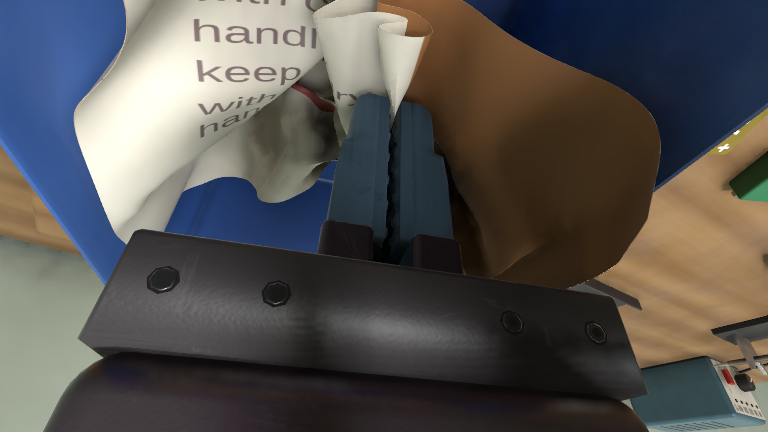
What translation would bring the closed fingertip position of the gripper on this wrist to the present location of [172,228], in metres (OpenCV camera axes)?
(-0.108, 0.032, 0.061)

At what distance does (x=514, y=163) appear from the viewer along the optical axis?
0.330ft

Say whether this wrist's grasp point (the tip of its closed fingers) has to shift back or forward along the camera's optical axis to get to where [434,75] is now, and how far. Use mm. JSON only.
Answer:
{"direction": "back", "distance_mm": 18}

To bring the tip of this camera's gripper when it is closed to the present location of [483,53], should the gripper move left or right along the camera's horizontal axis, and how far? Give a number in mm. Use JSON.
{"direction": "right", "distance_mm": 25}

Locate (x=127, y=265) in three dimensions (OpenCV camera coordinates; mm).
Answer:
(-41, 8, 59)

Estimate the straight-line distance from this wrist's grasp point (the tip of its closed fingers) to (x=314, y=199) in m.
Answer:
0.138

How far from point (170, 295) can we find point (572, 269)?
0.104 metres

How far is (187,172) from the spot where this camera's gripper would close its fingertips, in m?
0.098

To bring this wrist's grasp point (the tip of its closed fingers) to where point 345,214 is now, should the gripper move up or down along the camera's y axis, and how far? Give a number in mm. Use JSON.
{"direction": "down", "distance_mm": 25}

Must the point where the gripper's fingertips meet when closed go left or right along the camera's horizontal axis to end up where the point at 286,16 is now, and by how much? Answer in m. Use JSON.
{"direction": "left", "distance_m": 0.028}

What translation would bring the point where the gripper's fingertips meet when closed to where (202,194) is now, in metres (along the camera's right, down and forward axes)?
(-0.112, 0.012, 0.099)

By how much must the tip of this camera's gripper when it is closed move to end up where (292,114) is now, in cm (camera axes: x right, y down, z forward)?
(-3.7, -1.6, 2.1)

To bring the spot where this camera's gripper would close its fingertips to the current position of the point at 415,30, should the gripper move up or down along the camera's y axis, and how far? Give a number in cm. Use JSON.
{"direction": "up", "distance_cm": 2.2}

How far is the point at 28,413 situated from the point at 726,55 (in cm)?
48.0

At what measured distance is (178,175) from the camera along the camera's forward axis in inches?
6.27

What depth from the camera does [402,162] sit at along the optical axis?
0.098 m

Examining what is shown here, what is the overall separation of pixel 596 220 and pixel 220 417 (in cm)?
9.8

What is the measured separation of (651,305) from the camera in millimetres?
439

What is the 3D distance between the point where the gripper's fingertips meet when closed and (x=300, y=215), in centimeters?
13.3

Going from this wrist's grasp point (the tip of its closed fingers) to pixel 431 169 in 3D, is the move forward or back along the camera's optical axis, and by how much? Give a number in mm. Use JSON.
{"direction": "back", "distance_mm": 31}
